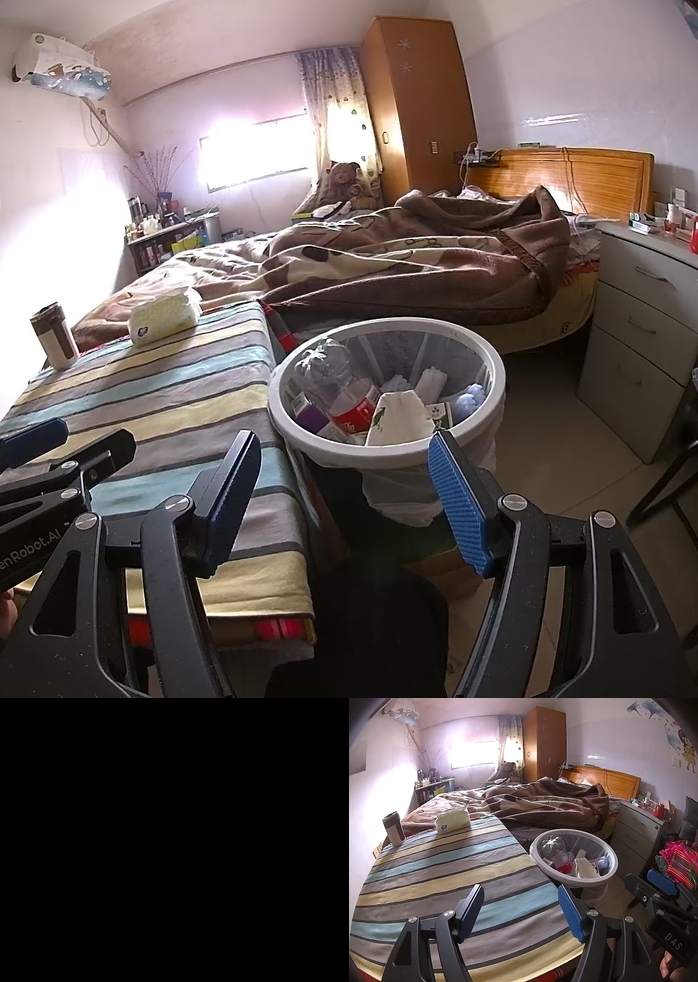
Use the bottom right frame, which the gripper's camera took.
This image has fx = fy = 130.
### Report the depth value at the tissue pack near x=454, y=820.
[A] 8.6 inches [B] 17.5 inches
B

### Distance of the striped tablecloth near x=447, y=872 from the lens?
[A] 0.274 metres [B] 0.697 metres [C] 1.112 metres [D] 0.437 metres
A

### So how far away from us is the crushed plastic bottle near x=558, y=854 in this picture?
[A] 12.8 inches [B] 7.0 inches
A

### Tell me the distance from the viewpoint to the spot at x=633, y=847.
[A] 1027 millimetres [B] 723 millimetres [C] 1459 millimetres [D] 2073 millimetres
B

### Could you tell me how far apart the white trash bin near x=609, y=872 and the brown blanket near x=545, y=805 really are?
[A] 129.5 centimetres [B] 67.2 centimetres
B

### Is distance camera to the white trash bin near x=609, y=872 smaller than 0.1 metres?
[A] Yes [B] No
B

